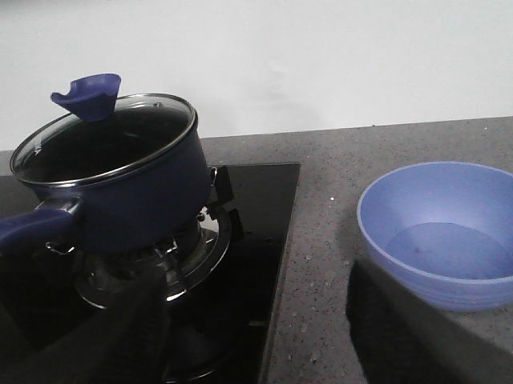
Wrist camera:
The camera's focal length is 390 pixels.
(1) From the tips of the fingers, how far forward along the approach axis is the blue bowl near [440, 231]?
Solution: around 0.245 meters
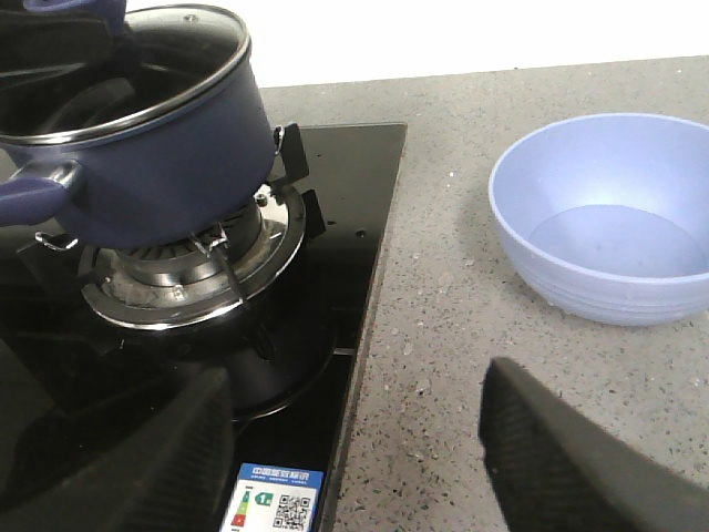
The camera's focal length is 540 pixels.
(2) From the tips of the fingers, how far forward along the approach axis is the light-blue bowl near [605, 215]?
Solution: around 0.262 meters
